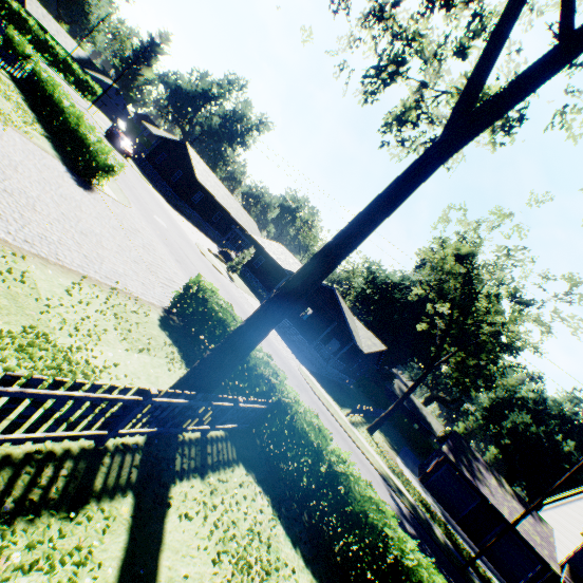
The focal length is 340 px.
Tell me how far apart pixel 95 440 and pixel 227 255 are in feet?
117

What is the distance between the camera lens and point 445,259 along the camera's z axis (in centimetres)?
2760

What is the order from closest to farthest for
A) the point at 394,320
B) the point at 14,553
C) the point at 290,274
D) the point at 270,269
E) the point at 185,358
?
the point at 14,553
the point at 185,358
the point at 290,274
the point at 270,269
the point at 394,320

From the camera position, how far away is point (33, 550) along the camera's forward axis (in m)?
3.63

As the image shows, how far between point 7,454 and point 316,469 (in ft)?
22.9

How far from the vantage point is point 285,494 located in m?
9.12

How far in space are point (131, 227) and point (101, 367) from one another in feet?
40.5

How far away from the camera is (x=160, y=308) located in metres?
12.2

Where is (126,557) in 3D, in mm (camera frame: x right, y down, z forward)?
(-2215, 3559, 4447)

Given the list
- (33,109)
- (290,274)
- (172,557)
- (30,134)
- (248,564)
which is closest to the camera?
(172,557)

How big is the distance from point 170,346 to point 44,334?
14.1 ft

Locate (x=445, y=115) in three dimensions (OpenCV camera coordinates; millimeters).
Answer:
(4173, -4777, 9317)

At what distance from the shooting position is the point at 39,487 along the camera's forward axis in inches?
166

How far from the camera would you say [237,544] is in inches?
246

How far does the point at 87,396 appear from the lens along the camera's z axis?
4505 millimetres

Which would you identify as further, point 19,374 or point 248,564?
point 248,564

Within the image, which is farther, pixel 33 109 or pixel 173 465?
pixel 33 109

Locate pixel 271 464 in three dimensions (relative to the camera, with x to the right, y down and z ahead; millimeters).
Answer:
(-551, 4848, 9416)

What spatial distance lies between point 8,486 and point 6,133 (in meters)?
15.0

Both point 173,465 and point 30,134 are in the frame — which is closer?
point 173,465

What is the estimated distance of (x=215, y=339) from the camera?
11401 millimetres

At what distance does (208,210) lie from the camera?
157ft

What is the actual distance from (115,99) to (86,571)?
276 ft
